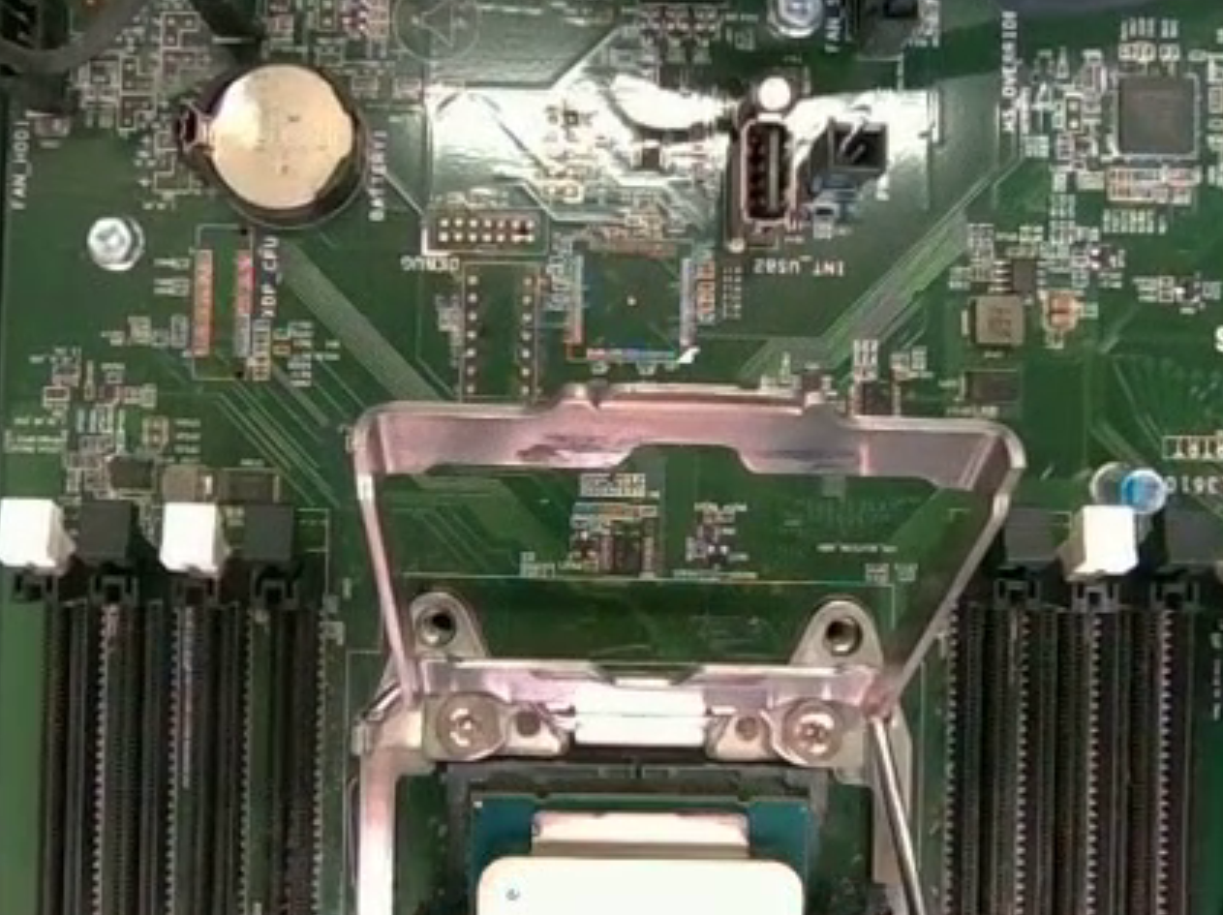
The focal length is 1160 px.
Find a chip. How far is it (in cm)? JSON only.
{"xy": [1151, 103], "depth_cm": 16.2}
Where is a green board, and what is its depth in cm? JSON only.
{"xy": [1061, 265], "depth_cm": 16.2}
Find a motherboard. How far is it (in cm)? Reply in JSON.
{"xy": [1177, 248], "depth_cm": 16.3}
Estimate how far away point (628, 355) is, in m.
0.16
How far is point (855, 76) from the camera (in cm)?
16.3
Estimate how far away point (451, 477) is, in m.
0.16
